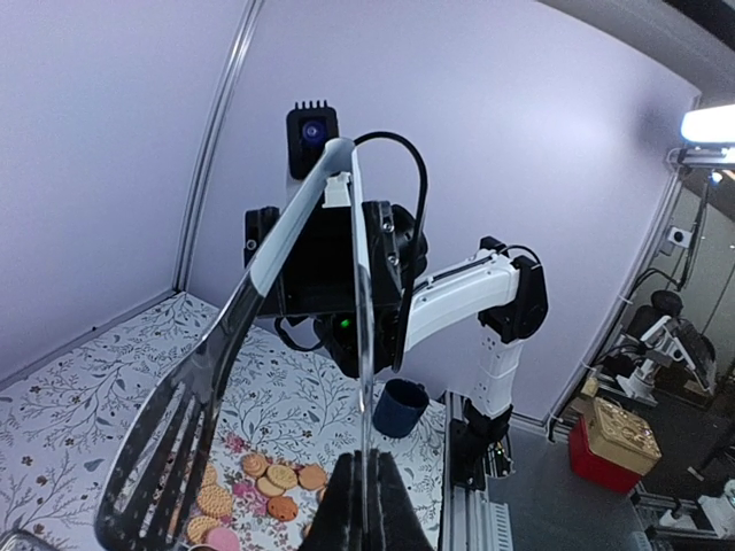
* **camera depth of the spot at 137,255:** 29 in
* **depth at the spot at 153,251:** 32 in
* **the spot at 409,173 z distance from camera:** 31 in
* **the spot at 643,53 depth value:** 25 in
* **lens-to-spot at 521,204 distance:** 30 in
